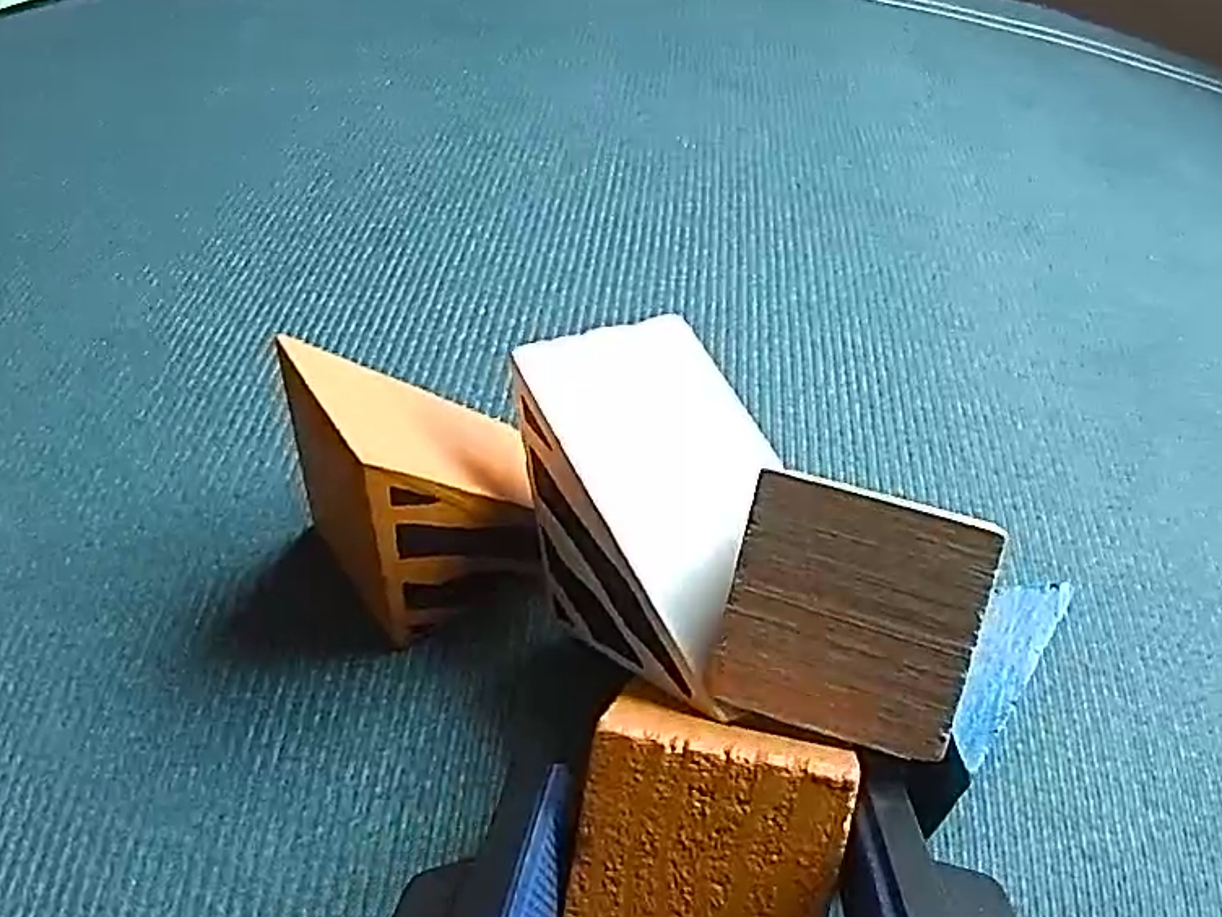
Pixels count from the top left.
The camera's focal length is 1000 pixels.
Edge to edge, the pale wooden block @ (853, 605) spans 2.8 centimeters.
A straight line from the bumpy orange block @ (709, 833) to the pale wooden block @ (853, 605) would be 3.0 centimeters long.
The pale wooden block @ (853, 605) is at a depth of 11.0 centimeters.
